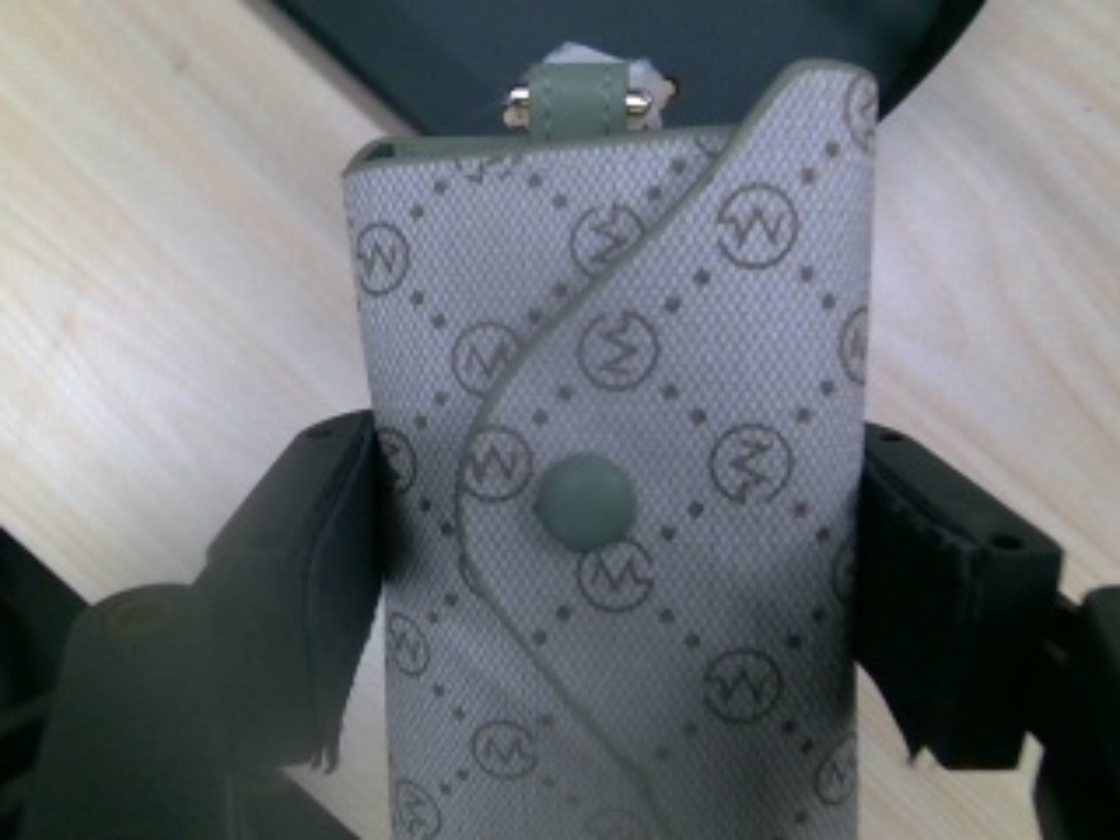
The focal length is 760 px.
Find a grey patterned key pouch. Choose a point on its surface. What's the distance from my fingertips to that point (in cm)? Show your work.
Where the fingertips would meet: pixel (587, 463), depth ≈ 11.2 cm
Grey patterned key pouch: pixel (614, 274), depth ≈ 7.3 cm
Forward = object depth - fingertip depth = 7.3 - 11.2 = -3.9 cm
Right of the fingertips ≈ -0.1 cm
Down from the fingertips ≈ -2.0 cm
Total distance = √(forward² + right² + down²) = √((-3.9)² + (-0.1)² + (-2.0)²) = 4.4 cm
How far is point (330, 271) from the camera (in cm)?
21.1
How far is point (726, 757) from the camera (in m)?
0.081
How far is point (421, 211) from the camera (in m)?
0.078
